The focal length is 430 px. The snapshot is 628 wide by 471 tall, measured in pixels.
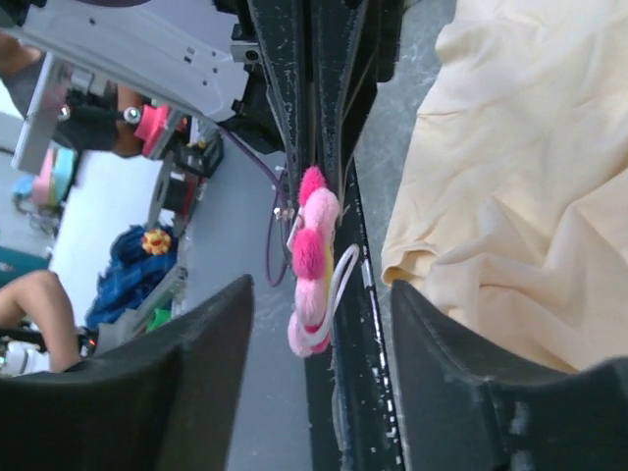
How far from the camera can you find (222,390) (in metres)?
0.101

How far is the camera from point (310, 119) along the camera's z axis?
0.152 metres

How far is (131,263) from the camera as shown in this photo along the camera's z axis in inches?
45.77

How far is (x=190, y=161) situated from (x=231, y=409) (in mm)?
944

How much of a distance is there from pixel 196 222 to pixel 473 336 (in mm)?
911

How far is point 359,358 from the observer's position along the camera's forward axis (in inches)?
16.36

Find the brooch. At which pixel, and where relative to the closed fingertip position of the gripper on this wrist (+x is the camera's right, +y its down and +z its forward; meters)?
[311,259], offset (-0.003, -0.010, -0.013)

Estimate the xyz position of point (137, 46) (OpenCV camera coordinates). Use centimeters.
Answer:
(-16.7, -18.0, 41.1)

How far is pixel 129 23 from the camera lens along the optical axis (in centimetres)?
40.2

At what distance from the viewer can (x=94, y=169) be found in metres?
2.829

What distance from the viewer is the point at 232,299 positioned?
0.117 meters

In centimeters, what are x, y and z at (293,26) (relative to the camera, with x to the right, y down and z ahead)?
(-0.7, -7.2, 14.5)

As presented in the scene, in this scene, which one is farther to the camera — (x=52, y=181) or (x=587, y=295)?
(x=52, y=181)

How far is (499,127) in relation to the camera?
35.0cm

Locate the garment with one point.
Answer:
[600, 177]

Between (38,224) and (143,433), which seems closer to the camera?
(143,433)

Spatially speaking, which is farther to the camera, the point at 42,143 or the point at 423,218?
the point at 42,143

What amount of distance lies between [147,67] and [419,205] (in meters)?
0.298

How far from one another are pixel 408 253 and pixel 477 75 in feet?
0.591
